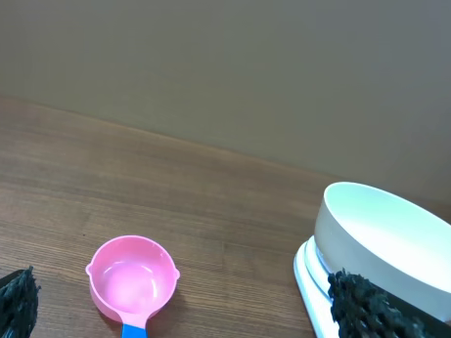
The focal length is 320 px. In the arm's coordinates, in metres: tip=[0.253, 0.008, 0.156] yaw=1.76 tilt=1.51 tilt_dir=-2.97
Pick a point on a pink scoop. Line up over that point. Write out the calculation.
Pink scoop: at (133, 281)
Spot straight below the gripper: below the image
Offset right in the image ~ -0.013 m
Offset up in the image ~ 0.141 m
Image right, in the arm's axes = (cos(yaw), sin(yaw)) = (cos(1.76), sin(1.76)) = (-0.188, 0.982)
Image up, in the arm's axes = (-sin(yaw), cos(yaw)) = (-0.982, -0.188)
Move = offset right * image right + offset up * image up = -0.013 * (-0.188, 0.982) + 0.141 * (-0.982, -0.188) = (-0.136, -0.039) m
New position = tip + move = (0.253, 0.008) + (-0.136, -0.039) = (0.117, -0.031) m
Distance to move = sqrt((-0.136)**2 + (-0.039)**2) = 0.141 m
Lined up to begin with (within 0.02 m)? 0.141 >= 0.02, so no
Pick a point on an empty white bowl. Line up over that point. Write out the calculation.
Empty white bowl: at (406, 251)
Spot straight below the gripper: below the image
Offset right in the image ~ 0.290 m
Offset up in the image ~ 0.209 m
Image right, in the arm's axes = (cos(yaw), sin(yaw)) = (cos(1.76), sin(1.76)) = (-0.188, 0.982)
Image up, in the arm's axes = (-sin(yaw), cos(yaw)) = (-0.982, -0.188)
Move = offset right * image right + offset up * image up = 0.290 * (-0.188, 0.982) + 0.209 * (-0.982, -0.188) = (-0.260, 0.245) m
New position = tip + move = (0.253, 0.008) + (-0.260, 0.245) = (-0.007, 0.253) m
Distance to move = sqrt((-0.260)**2 + 0.245**2) = 0.357 m
Lined up to begin with (within 0.02 m)? 0.357 >= 0.02, so no
